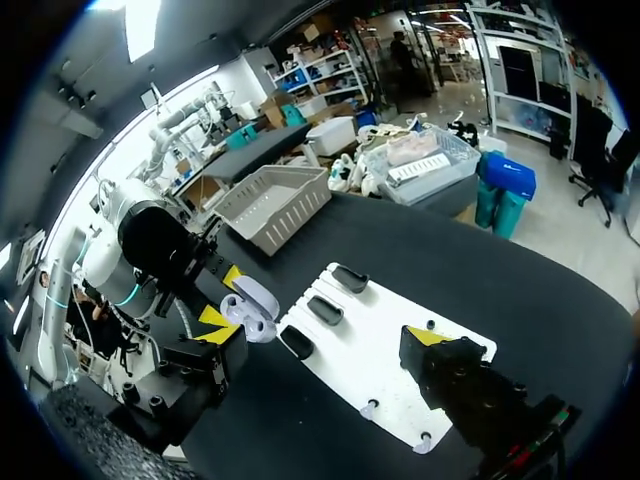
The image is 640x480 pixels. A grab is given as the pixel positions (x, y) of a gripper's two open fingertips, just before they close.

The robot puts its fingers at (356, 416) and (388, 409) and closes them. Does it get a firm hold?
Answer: Yes

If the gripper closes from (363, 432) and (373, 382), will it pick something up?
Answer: Yes

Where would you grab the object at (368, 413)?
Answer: [[357, 405], [385, 410]]

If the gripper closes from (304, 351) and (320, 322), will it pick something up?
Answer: No

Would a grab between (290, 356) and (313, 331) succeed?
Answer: Yes

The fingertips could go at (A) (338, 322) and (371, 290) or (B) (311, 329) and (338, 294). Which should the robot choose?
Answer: B

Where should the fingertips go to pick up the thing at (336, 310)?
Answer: [[319, 327], [340, 302]]

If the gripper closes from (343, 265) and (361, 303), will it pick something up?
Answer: Yes

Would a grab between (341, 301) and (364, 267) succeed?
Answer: Yes

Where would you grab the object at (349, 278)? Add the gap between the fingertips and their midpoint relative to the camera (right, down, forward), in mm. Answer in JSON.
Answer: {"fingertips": [[343, 296], [360, 271]], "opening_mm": 48, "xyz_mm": [43, 50, 317]}

